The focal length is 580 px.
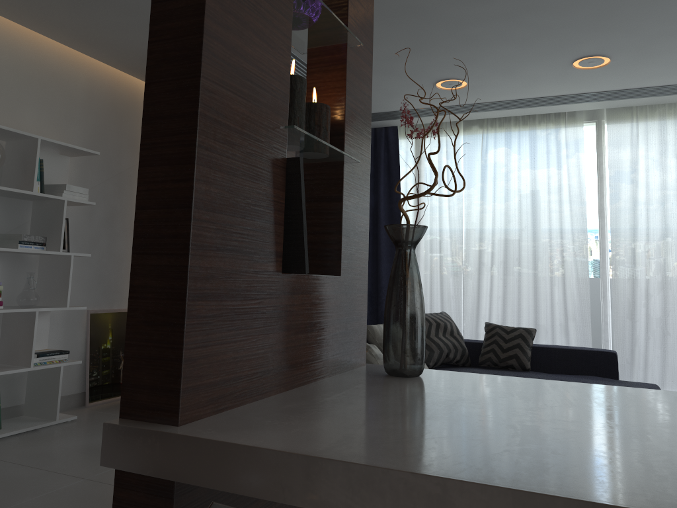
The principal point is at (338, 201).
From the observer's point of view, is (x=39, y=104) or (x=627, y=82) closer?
(x=39, y=104)

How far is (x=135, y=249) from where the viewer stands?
0.89m

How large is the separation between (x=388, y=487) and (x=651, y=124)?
528 cm

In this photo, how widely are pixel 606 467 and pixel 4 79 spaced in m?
4.15

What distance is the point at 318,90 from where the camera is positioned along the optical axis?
1.33m

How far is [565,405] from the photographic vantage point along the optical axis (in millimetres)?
1043

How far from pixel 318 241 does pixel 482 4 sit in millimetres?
2463

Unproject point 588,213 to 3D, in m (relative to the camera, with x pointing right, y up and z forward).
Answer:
(2.28, -0.10, 5.31)

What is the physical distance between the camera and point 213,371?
890mm

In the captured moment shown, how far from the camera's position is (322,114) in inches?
51.6

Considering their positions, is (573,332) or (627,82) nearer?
(627,82)

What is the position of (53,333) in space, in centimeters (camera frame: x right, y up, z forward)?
(-200, -92, 410)

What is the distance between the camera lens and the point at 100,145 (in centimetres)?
453

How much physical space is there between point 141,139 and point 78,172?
3787 millimetres

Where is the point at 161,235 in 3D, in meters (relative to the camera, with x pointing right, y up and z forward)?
(-0.26, -0.05, 0.87)

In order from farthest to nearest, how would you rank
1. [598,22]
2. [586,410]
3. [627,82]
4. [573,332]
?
[573,332] → [627,82] → [598,22] → [586,410]

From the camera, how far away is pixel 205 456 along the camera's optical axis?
2.47ft

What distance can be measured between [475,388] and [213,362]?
1.86ft

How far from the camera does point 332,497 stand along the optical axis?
68 cm

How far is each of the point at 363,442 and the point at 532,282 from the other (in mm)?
4892

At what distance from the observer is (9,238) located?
11.9 ft

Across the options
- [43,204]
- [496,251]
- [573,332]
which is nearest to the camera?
[43,204]

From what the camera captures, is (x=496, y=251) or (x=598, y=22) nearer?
(x=598, y=22)
